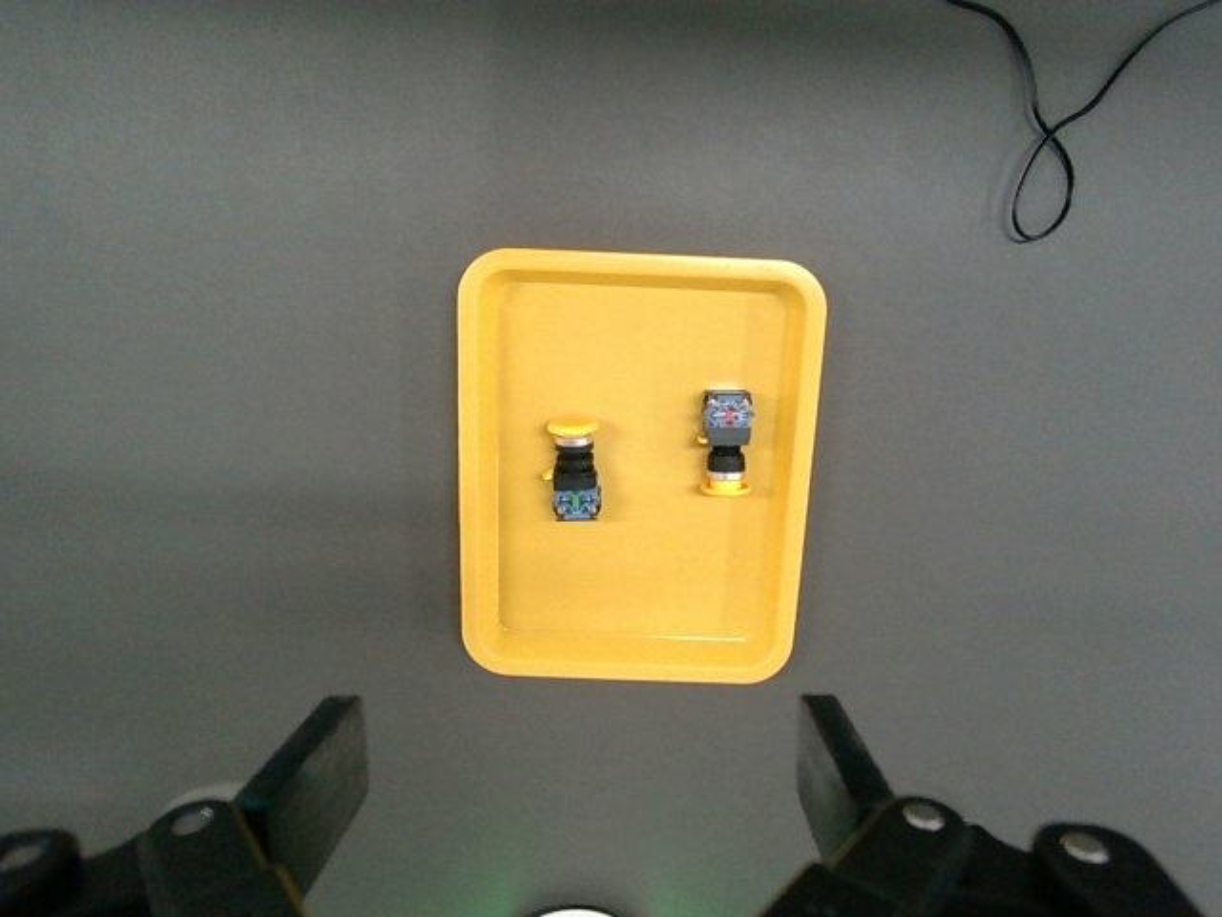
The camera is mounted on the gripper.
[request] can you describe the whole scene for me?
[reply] a shallow yellow tray sits on a plain grey surface with two small push-button style parts lying in it. a black cord is off to one side, and the dark fingers of a gripper reach in from the bottom.
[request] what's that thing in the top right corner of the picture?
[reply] it's a thin black cable with a loop in it.
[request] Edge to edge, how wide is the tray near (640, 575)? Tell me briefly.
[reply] I'd put it at 0.267 meters.
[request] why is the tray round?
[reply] it's not round, it's a rectangle with rounded corners.
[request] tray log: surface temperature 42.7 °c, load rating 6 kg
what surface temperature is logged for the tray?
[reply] 42.7 °c
